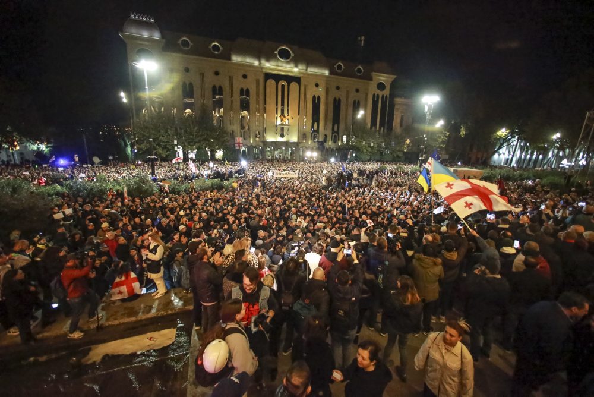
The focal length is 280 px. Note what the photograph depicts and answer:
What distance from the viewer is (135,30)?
37.6 meters

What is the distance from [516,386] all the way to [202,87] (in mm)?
47297

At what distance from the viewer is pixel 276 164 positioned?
31.6 m

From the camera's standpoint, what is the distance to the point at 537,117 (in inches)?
1325

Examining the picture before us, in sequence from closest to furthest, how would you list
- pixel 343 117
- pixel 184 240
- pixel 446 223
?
pixel 184 240
pixel 446 223
pixel 343 117

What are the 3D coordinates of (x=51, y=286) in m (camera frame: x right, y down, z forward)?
(-4.27, 1.53, 4.85)

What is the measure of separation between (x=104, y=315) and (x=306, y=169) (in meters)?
22.8

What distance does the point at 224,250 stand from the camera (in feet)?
17.4

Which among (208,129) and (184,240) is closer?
(184,240)

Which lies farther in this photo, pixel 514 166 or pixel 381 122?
pixel 381 122

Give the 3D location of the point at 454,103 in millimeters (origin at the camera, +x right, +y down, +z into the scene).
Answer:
(26084, -15768, 46000)

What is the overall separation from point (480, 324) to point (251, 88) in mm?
47469

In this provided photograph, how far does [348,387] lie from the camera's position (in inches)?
101

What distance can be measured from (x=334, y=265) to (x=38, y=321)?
17.5 ft

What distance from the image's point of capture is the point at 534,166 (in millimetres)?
49469

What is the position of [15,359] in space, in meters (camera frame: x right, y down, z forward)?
(-4.38, 2.50, 4.33)

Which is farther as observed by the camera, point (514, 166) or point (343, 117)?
point (343, 117)

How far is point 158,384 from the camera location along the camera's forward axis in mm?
3922

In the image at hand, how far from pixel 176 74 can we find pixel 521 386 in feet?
156

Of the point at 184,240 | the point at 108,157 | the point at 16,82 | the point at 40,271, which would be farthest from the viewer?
the point at 108,157

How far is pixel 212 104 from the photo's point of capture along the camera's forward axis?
44.0 m

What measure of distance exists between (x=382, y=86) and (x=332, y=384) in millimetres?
59255

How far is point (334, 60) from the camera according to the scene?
52.8 m
